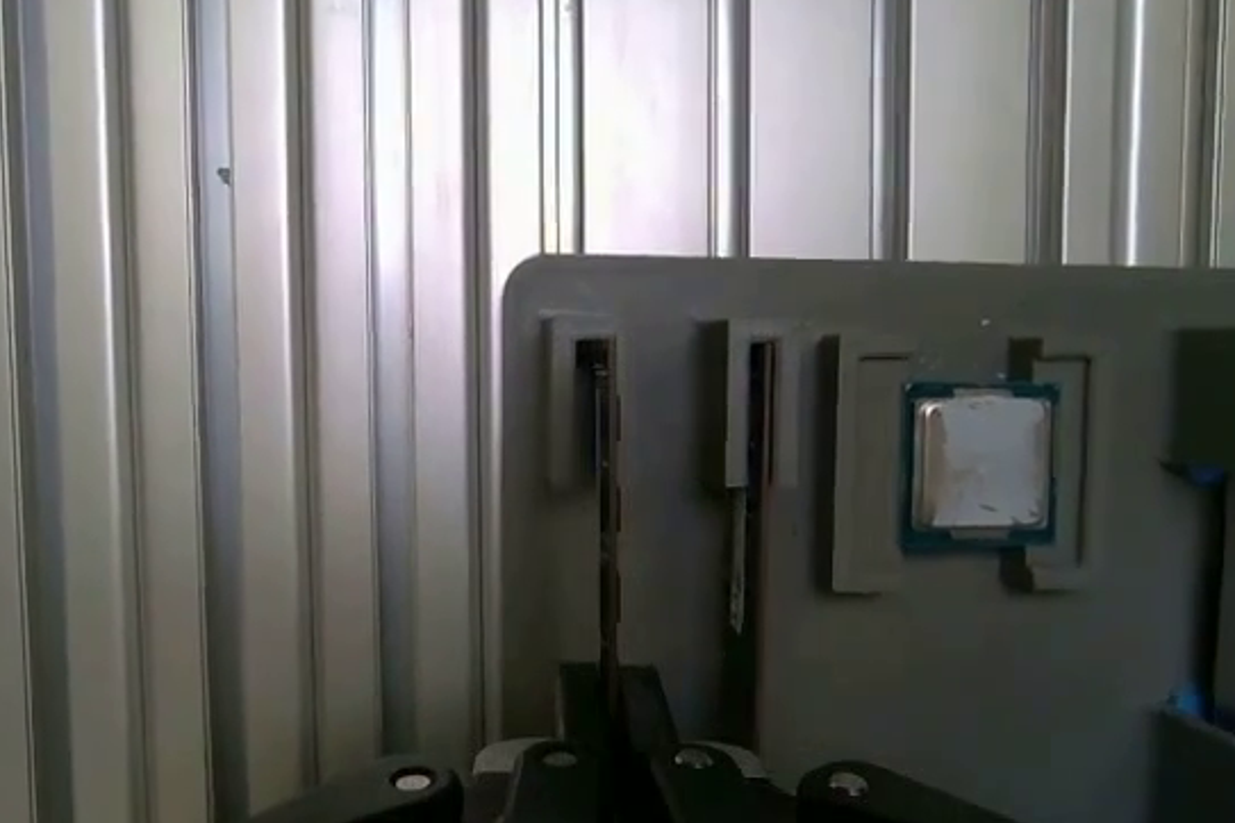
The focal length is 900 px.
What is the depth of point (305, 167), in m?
0.202
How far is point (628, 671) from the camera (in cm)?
15.6
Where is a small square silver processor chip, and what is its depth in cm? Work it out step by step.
Location: (983, 439)
Opposite edges: (980, 532), (983, 389)
Size in pixels = sqrt((983 - 980)**2 + (532 - 389)**2) = 143 px
Physical size ~ 3.2 cm
Distance = focal length * physical size / size in pixels = 900 * 3.2 / 143 = 20.1 cm
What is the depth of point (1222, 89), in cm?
21.7
